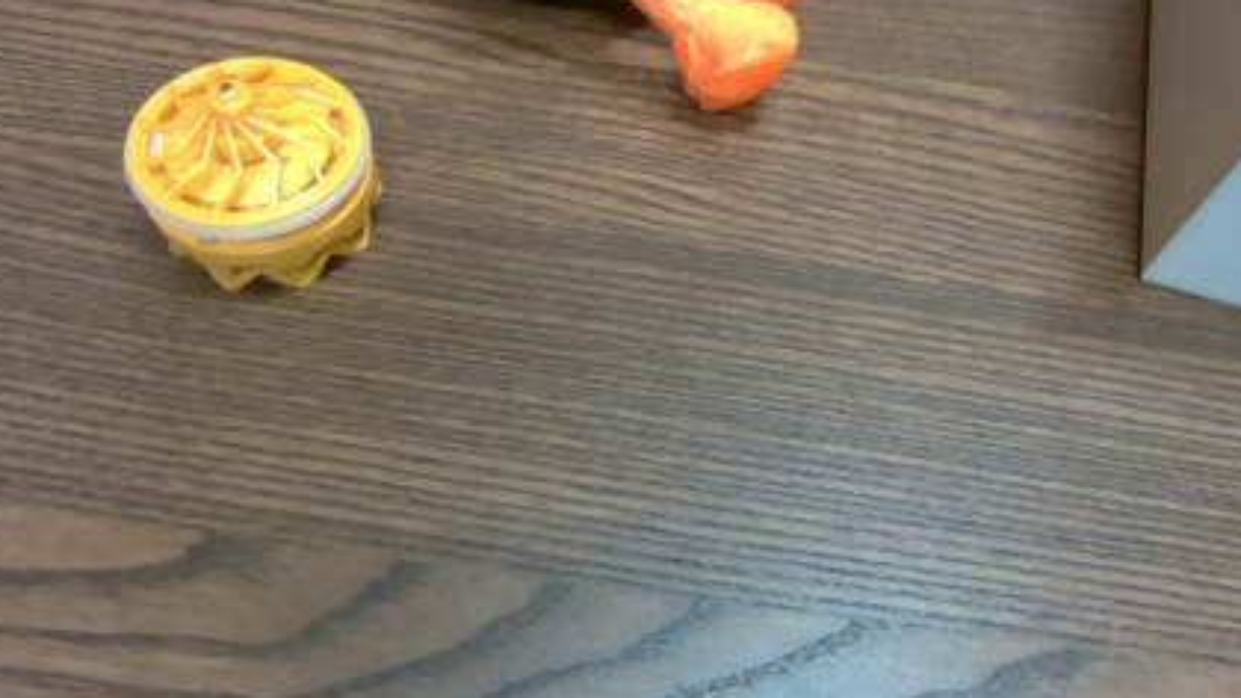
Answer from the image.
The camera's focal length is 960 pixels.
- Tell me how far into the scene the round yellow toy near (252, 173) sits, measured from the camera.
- 20.2 cm.
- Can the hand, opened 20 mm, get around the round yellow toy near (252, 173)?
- No.
